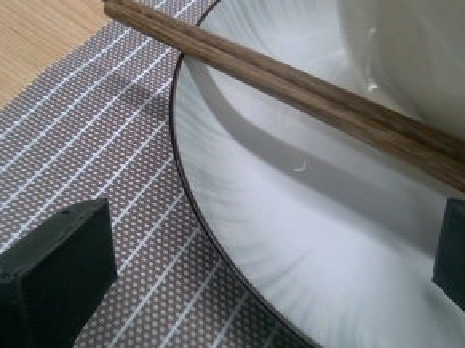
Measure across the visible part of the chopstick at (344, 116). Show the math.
Physical size ≈ 1.1 cm
Edges: (338, 130), (356, 94)
Apparent size = √((356 − 338)² + (130 − 94)²) = 40 px
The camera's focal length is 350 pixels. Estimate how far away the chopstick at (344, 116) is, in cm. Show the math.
Depth = focal length × physical size ÷ apparent size = 350 × 1.1 ÷ 40 = 9.6 cm
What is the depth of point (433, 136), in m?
0.09
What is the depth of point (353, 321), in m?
0.09
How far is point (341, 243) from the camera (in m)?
0.11
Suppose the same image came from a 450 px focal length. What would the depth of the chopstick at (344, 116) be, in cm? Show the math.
Depth = focal length × physical size ÷ apparent size = 450 × 1.1 ÷ 40 = 12.4 cm
